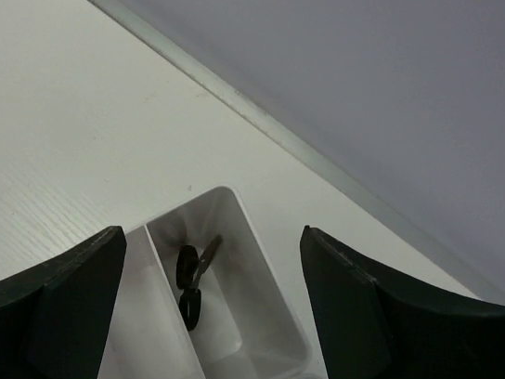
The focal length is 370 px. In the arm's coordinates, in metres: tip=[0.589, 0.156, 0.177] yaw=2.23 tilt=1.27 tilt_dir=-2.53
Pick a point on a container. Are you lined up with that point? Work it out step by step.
Container: at (150, 340)
Spot straight below the gripper: (186, 280)
Offset right in the picture: about -0.022 m
Offset up in the picture: about -0.038 m
Picture right, in the arm's axes = (cos(yaw), sin(yaw)) = (cos(2.23), sin(2.23)) = (-0.612, 0.790)
Picture up, in the arm's axes = (-sin(yaw), cos(yaw)) = (-0.790, -0.612)
Move = offset right * picture right + offset up * picture up = -0.022 * (-0.612, 0.790) + (-0.038) * (-0.790, -0.612) = (0.043, 0.006) m
Goal = tip + move = (0.589, 0.156) + (0.043, 0.006) = (0.632, 0.162) m
Distance to move = sqrt(0.043^2 + 0.006^2) = 0.043 m
Lined up (within 0.02 m)? 0.043 >= 0.02, so no
